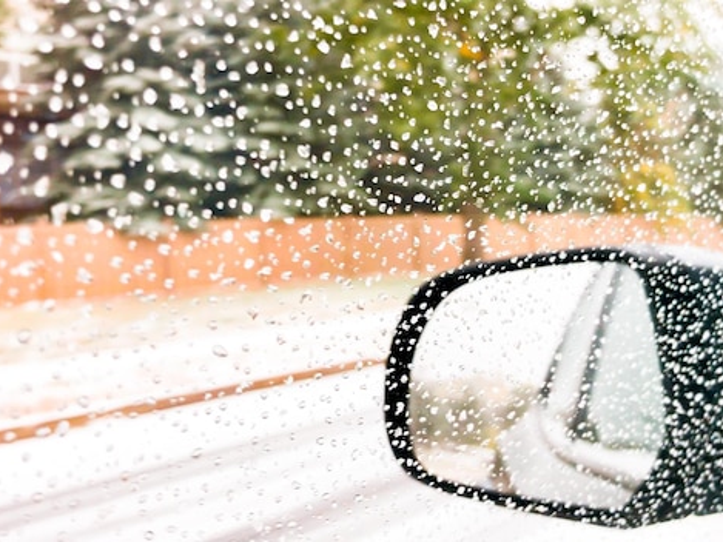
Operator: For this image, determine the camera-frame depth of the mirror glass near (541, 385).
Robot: 94.3cm
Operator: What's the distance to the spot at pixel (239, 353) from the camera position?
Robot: 72.0cm
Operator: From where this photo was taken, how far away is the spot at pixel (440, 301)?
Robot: 82.1cm
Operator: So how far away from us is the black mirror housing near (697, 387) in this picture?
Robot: 90.3cm
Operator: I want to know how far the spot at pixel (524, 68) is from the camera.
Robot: 86.1cm
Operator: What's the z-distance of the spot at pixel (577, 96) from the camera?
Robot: 90.3cm
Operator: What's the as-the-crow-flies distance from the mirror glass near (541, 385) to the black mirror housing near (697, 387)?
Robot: 9.4cm
